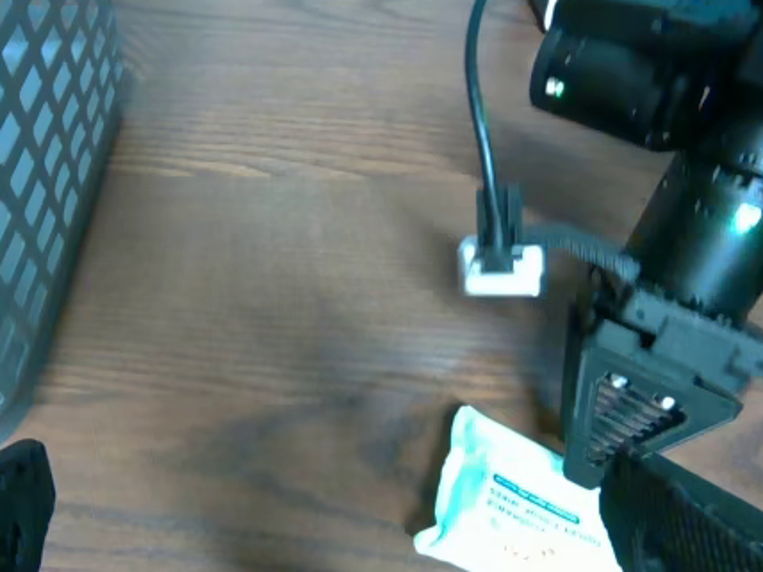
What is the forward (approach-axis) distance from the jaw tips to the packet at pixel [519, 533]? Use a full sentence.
Moving straight along its axis, the tool tip reaches the level of the packet at pixel [519, 533] after 14.1cm.
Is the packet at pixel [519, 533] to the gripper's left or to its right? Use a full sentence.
Compared with the jaws, the packet at pixel [519, 533] is off to the right.
